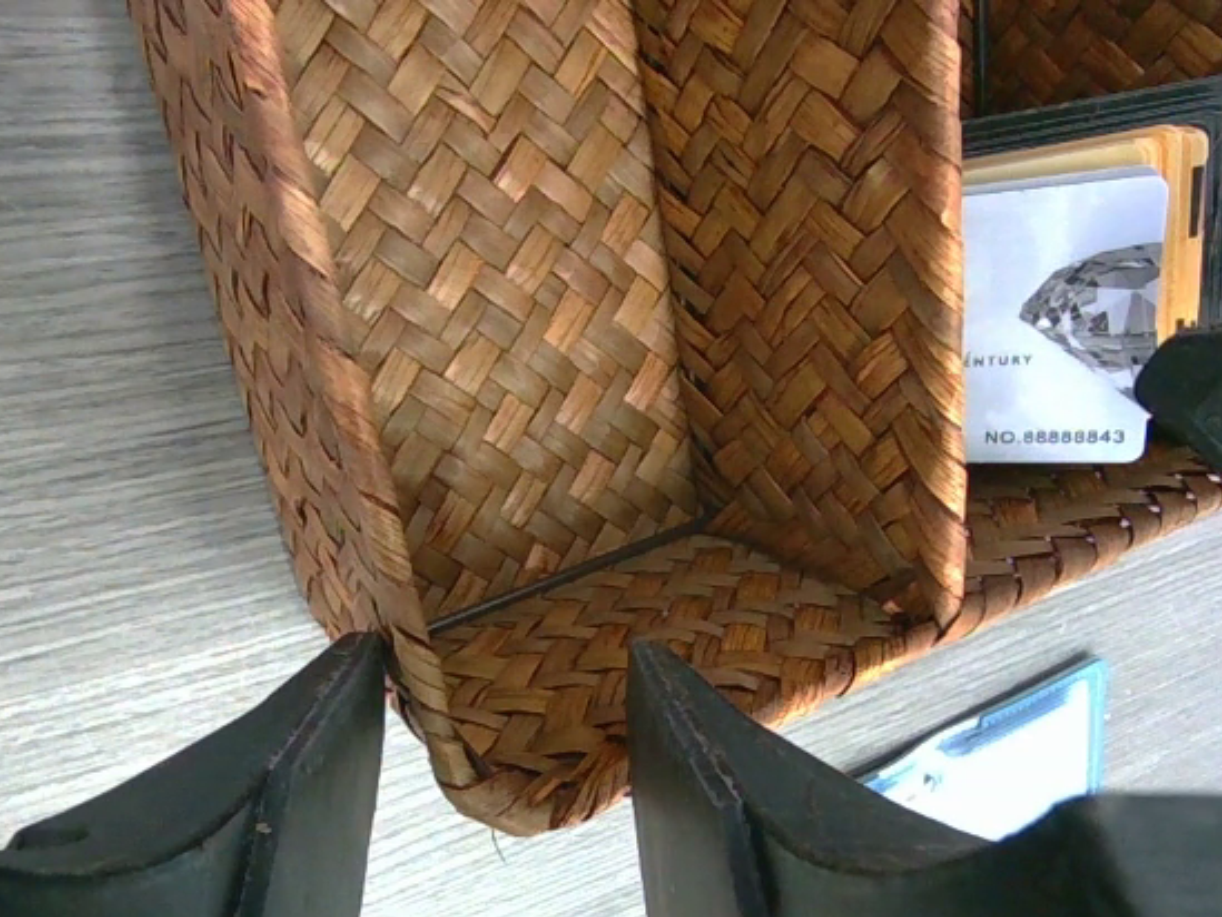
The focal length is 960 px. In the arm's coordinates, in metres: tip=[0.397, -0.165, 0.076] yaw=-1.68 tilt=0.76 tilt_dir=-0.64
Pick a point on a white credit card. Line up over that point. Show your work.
White credit card: pixel (1062, 234)
Going straight down, the gripper lands at: (378, 563)
Gap right in the picture ≈ 0.112 m
Gap up in the picture ≈ 0.066 m
Picture right, in the arm's axes = (cos(yaw), sin(yaw)) = (cos(-1.68), sin(-1.68)) = (-0.109, -0.994)
Picture up, in the arm's axes = (-sin(yaw), cos(yaw)) = (0.994, -0.109)
Move = gap right · picture right + gap up · picture up = 0.112 · (-0.109, -0.994) + 0.066 · (0.994, -0.109) = (0.053, -0.119) m
New position = tip + move = (0.397, -0.165) + (0.053, -0.119) = (0.450, -0.284) m
Length of the move = √(0.053² + (-0.119)²) = 0.130 m
Lined up before the move (within 0.02 m)? 0.130 ≥ 0.02, so no
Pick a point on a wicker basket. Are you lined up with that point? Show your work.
Wicker basket: pixel (577, 217)
Going straight down, the gripper lands at: (378, 563)
Gap right in the picture ≈ 0.043 m
Gap up in the picture ≈ 0.070 m
Picture right, in the arm's axes = (cos(yaw), sin(yaw)) = (cos(-1.68), sin(-1.68)) = (-0.109, -0.994)
Picture up, in the arm's axes = (-sin(yaw), cos(yaw)) = (0.994, -0.109)
Move = gap right · picture right + gap up · picture up = 0.043 · (-0.109, -0.994) + 0.070 · (0.994, -0.109) = (0.065, -0.050) m
New position = tip + move = (0.397, -0.165) + (0.065, -0.050) = (0.462, -0.215) m
Length of the move = √(0.065² + (-0.050)²) = 0.082 m
Lined up (within 0.02 m)? 0.082 ≥ 0.02, so no
